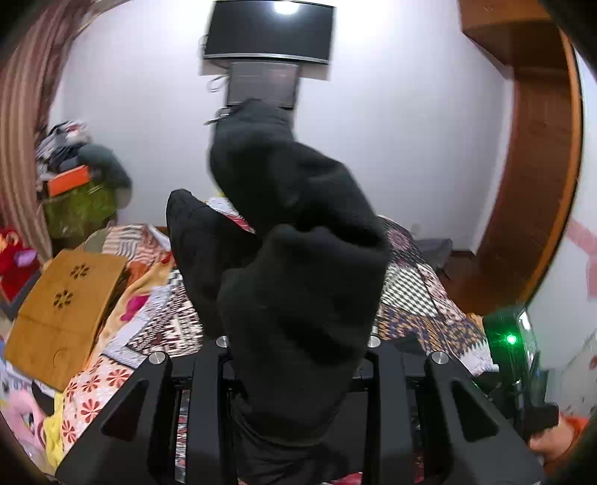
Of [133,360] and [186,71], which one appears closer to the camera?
[133,360]

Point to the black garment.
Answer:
[291,261]

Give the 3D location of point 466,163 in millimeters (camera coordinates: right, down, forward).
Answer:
(1375, -636, 1420)

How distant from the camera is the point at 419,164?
1403mm

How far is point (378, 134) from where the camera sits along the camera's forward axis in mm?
1282

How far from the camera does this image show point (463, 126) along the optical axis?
126.8 cm

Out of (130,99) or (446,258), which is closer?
(130,99)

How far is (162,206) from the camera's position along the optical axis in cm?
132.8

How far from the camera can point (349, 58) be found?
3.352ft

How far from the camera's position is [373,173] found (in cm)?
140.8

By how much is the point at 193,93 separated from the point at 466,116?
194.9 cm

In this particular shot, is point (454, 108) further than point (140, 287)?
Yes

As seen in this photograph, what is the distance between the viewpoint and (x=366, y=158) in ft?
4.436

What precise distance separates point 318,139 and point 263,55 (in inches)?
23.92

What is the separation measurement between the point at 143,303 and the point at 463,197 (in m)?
2.168

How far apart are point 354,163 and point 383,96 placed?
1.625 feet

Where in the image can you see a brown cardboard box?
(63, 310)

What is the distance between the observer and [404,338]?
356 millimetres

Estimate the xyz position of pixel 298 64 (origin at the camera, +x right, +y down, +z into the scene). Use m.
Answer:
(-0.004, -0.970, 0.979)
